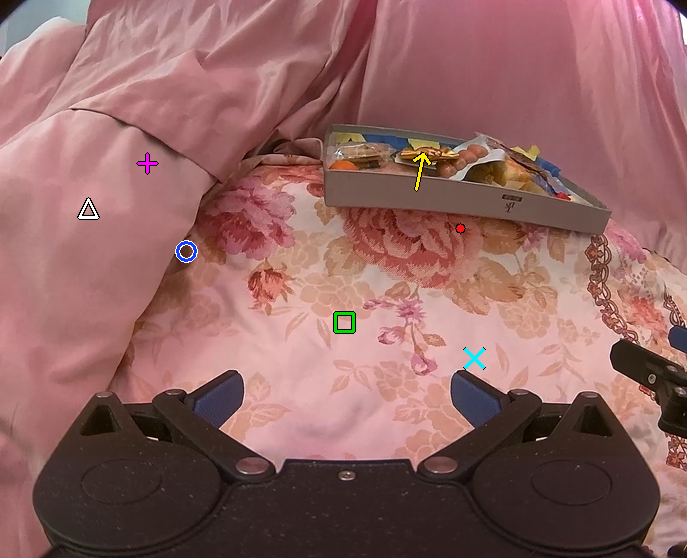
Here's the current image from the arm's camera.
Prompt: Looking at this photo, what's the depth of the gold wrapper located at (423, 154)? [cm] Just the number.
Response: 30.0

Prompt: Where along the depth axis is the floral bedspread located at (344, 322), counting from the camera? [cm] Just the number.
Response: 26.4

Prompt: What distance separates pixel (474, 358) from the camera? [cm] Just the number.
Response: 24.2

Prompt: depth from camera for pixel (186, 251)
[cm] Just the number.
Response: 29.5

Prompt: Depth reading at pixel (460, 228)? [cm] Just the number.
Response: 31.5

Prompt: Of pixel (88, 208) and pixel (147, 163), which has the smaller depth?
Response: pixel (88, 208)

